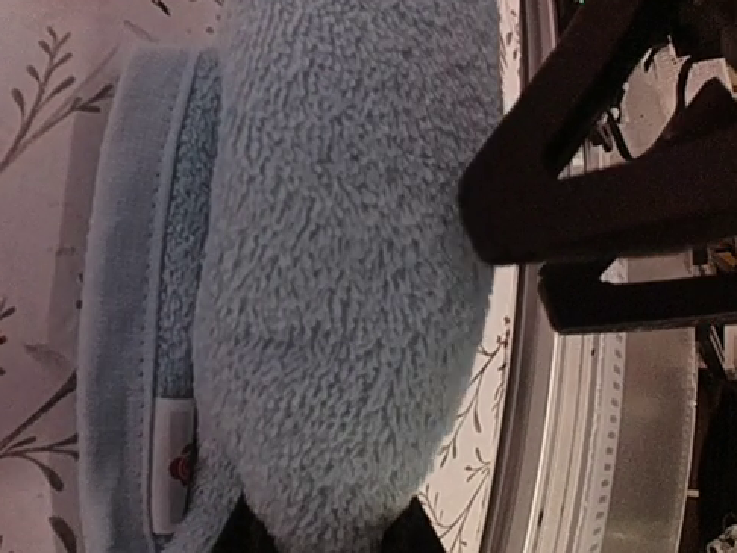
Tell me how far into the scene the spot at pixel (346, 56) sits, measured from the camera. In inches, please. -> 2.8 in
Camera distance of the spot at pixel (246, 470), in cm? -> 7.4 cm
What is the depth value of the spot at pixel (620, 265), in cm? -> 34.5 cm
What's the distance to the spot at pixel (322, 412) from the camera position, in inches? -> 2.8 in
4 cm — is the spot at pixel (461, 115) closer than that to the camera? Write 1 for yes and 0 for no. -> 0
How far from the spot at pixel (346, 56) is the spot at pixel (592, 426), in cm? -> 27.8 cm
